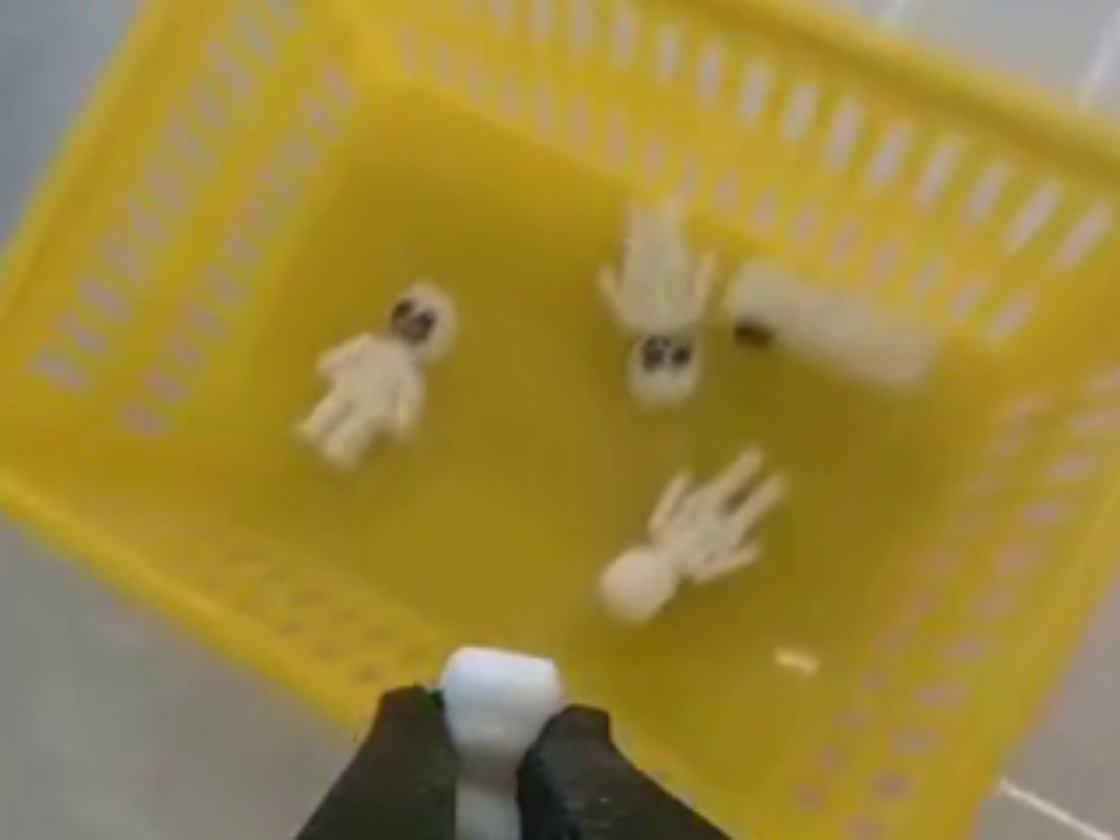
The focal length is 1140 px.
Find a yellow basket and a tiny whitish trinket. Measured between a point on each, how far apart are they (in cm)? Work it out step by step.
Yellow basket: pixel (169, 484), depth ≈ 21.0 cm
Tiny whitish trinket: pixel (498, 687), depth ≈ 10.4 cm
Difference in the image plane ≈ 5.9 cm
Depth difference = 21.0 - 10.4 = 10.6 cm
Total distance = √(difference in the image plane² + depth difference²) = √(5.9² + 10.6²) = 12.1 cm
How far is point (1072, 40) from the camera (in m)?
0.197
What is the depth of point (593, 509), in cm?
20.1
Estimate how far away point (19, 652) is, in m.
0.224
